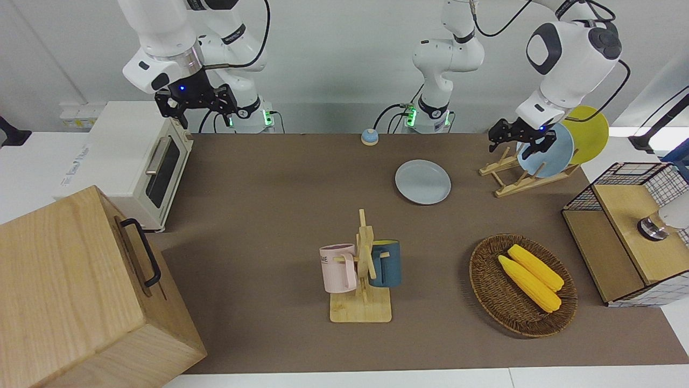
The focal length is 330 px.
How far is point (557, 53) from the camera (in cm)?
66.2
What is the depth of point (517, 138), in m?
0.825
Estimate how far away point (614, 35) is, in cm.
61.5
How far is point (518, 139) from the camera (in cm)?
82.7
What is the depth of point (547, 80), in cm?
70.1
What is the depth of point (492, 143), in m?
0.872
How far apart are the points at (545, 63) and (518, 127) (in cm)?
16.4
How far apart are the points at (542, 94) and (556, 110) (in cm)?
4.5
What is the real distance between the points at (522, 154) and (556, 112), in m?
0.213
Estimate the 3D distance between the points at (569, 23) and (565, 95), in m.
0.145
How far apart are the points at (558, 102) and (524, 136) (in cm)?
14.0
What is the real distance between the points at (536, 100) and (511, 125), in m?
0.106
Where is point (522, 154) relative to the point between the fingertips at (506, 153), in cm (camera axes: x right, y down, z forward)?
4.2, 0.2, -0.1
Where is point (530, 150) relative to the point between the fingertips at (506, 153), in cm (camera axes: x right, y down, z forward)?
4.6, -0.6, -3.4
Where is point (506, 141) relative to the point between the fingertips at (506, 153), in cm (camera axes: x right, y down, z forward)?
-3.1, -2.4, -6.0
